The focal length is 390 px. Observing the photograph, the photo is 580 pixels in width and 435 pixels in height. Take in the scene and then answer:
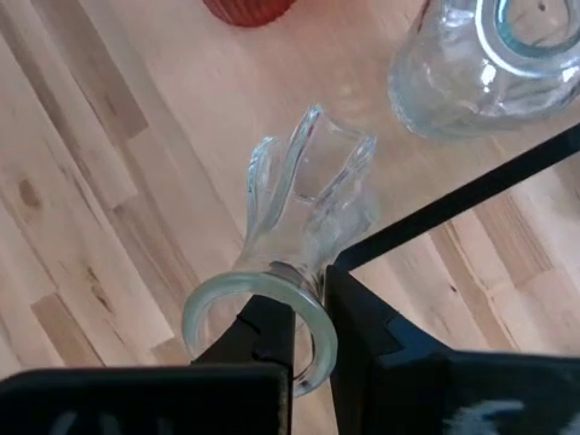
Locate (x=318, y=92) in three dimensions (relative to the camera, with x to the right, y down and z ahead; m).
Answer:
(0.015, -0.068, 0.214)

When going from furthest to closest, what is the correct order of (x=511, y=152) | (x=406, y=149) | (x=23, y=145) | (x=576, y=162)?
(x=23, y=145) > (x=576, y=162) > (x=406, y=149) > (x=511, y=152)

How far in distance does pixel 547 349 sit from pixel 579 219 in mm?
120

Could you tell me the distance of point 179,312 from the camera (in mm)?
393

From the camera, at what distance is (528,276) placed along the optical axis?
1.176 feet

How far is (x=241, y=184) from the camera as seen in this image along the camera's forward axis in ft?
0.734

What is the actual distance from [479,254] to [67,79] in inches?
16.74

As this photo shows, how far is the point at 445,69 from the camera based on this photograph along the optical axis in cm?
14.7

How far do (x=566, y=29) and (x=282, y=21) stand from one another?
5.22 inches

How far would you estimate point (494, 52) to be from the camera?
13.1 centimetres

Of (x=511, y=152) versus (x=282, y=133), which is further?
(x=282, y=133)

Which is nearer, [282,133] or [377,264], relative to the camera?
[282,133]

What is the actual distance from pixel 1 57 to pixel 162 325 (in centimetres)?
31.7

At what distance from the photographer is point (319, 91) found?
21.3 cm

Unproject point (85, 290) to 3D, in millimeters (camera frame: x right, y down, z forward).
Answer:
(-216, 77, 399)

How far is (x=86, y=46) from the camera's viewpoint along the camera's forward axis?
368 millimetres

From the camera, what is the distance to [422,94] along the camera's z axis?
172 mm

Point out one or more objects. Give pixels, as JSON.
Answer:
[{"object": "clear vase", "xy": [309, 199]}]
